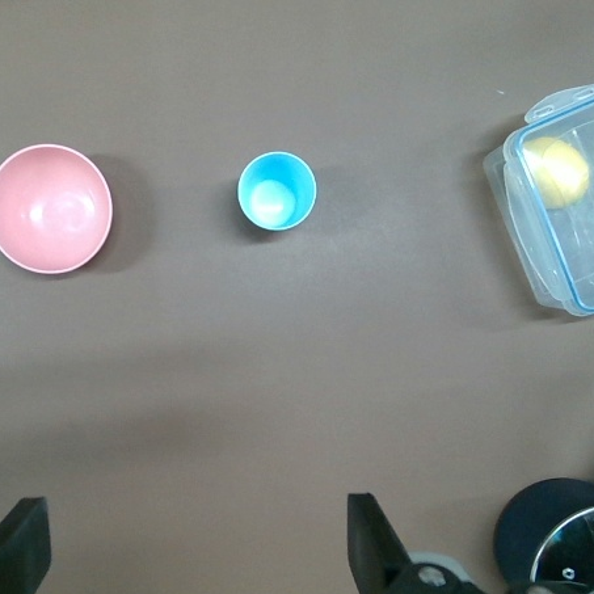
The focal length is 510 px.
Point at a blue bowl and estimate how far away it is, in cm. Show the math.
Position in the image: (276, 190)
Endpoints: (237, 191), (315, 191)
Span in pixels = 315 - 237 = 78 px
Physical span ~ 8.0 cm
Depth = focal length * physical span / span in pixels = 510 * 8.0 / 78 = 52.3 cm
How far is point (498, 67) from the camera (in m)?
0.56
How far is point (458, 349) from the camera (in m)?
0.58
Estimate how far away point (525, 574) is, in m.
0.53
